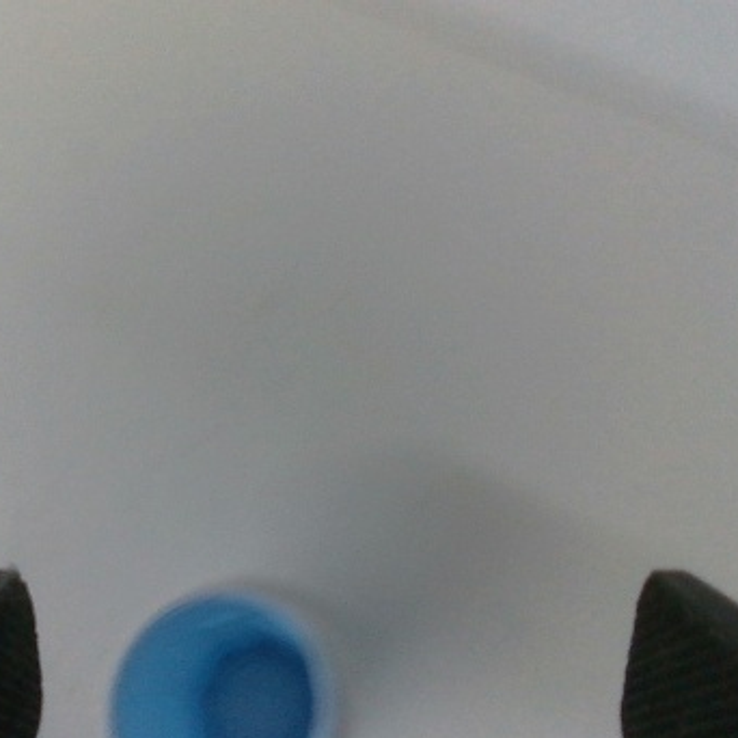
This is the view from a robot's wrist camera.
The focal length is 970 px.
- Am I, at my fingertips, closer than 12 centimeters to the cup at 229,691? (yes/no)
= No
